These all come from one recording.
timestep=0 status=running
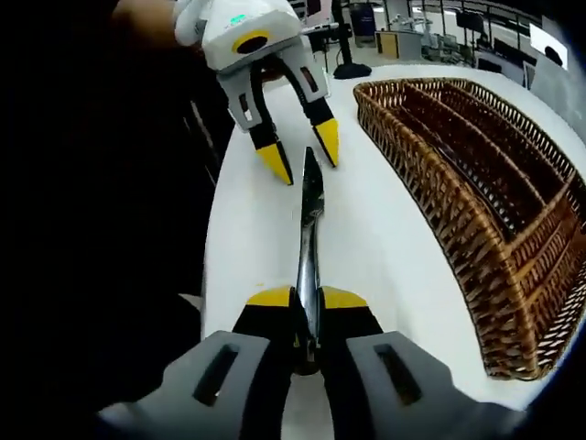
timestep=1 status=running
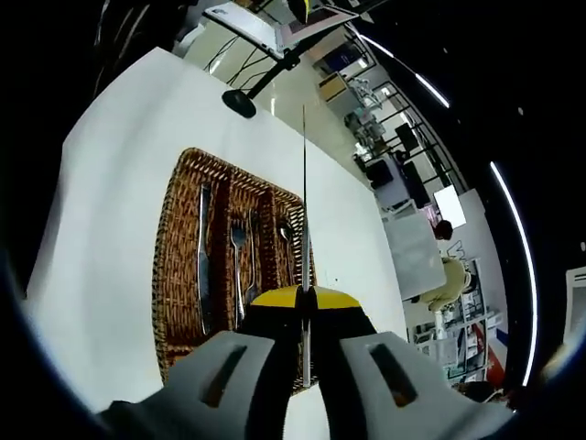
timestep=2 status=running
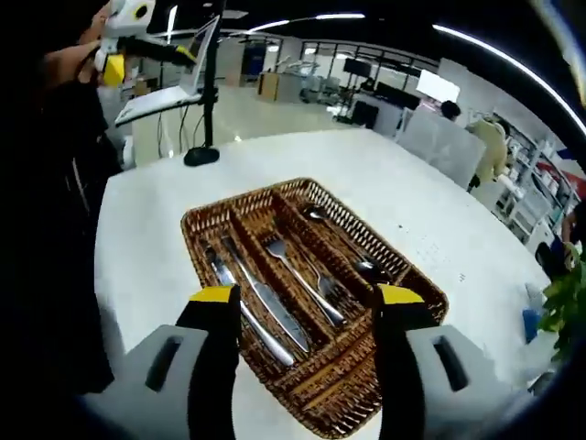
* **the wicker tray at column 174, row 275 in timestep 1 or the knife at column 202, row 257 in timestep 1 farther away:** the knife
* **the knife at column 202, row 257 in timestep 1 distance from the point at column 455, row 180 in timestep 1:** 5.99 m
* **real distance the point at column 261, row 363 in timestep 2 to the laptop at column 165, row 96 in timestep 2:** 0.73 m
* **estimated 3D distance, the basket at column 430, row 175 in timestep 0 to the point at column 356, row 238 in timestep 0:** 0.07 m
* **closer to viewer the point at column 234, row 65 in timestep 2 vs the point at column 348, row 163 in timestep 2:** the point at column 348, row 163 in timestep 2
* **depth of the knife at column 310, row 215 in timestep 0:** 0.16 m
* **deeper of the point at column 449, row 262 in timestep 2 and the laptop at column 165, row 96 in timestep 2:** the laptop at column 165, row 96 in timestep 2
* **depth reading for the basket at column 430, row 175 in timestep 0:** 0.12 m
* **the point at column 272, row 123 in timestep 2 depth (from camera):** 3.18 m
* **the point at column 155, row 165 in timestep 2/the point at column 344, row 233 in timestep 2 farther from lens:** the point at column 155, row 165 in timestep 2
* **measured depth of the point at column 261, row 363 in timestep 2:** 0.16 m
